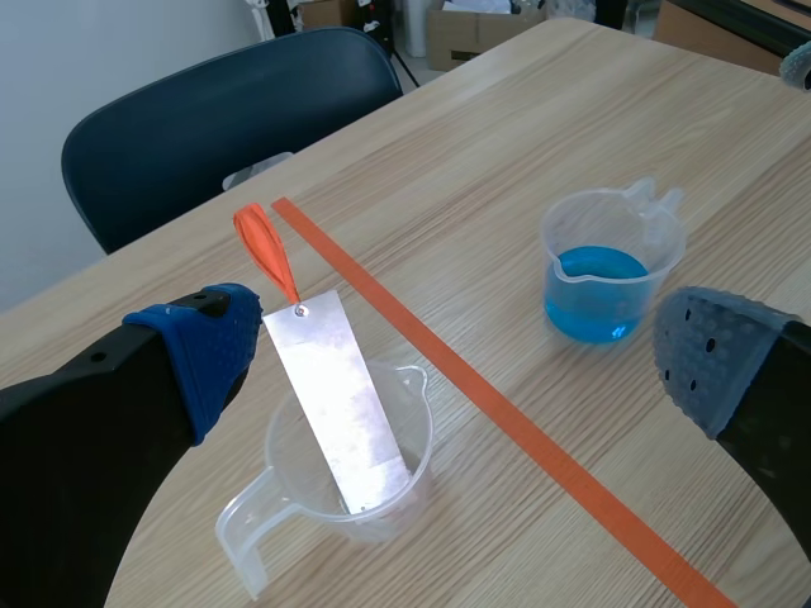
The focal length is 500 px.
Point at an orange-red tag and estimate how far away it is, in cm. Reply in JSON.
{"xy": [261, 245], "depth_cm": 26.3}
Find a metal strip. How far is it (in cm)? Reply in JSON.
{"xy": [336, 397], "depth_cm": 29.4}
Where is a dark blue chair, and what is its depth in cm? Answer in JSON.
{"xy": [216, 120], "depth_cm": 63.2}
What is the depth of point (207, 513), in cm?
33.7
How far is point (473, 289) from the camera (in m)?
0.431
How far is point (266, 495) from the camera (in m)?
0.259
